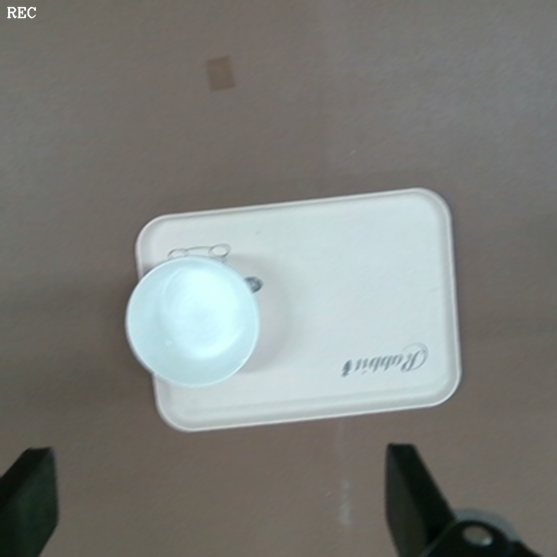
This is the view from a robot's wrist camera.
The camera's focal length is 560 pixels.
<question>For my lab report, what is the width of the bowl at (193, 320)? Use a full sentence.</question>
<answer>The width across the bowl at (193, 320) works out to 4.7 in.</answer>
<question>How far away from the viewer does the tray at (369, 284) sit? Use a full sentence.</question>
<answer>In camera coordinates, the tray at (369, 284) has a depth of 21.7 in.</answer>
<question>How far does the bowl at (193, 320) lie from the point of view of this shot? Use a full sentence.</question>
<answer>The bowl at (193, 320) sits 21.2 in from the camera.</answer>
